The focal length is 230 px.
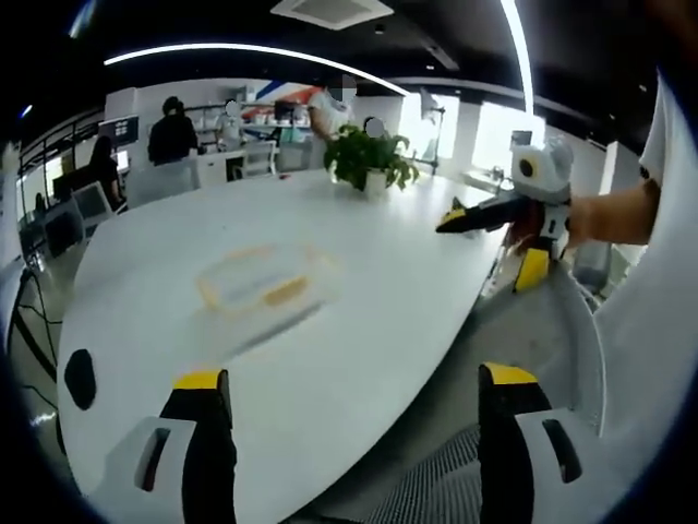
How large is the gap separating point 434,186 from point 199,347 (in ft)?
4.870

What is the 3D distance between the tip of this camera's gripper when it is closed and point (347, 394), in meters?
0.141

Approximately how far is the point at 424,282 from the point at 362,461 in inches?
13.32

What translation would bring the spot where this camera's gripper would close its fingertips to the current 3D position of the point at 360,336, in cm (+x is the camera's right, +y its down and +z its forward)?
(1.0, 5.1, 18.0)

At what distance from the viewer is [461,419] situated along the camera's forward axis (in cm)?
19.2

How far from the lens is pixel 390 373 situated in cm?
25.8

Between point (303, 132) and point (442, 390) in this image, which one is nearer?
point (442, 390)

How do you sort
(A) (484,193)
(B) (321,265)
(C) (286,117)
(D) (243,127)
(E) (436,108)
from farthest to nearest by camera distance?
1. (D) (243,127)
2. (C) (286,117)
3. (E) (436,108)
4. (A) (484,193)
5. (B) (321,265)

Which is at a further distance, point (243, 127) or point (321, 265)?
point (243, 127)

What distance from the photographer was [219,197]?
30.84 inches

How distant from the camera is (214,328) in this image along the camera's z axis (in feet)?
0.902

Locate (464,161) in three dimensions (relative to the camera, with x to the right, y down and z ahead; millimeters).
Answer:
(2567, -2381, 4653)

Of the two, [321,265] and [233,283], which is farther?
[321,265]

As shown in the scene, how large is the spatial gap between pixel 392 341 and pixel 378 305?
0.248ft

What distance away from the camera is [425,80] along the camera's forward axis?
3984 mm

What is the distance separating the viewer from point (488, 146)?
4.193 meters

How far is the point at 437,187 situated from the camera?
1373 millimetres

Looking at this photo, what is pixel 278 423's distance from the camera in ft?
0.608

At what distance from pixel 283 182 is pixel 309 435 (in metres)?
1.040

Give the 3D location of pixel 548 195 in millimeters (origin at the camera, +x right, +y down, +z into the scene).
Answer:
(212, -73, 181)

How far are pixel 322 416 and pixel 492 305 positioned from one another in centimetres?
30.8

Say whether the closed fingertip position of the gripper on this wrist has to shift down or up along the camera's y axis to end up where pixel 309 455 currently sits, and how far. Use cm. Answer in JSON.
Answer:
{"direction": "down", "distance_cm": 13.3}

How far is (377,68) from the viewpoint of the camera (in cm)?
415.5

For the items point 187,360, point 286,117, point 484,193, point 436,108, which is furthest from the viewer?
point 286,117

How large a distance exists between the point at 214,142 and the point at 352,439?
5.301 m

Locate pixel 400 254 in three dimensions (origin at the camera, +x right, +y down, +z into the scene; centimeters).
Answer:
(10.4, -1.7, 51.9)

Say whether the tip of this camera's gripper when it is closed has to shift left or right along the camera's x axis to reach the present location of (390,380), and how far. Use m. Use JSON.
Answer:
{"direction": "right", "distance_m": 0.046}
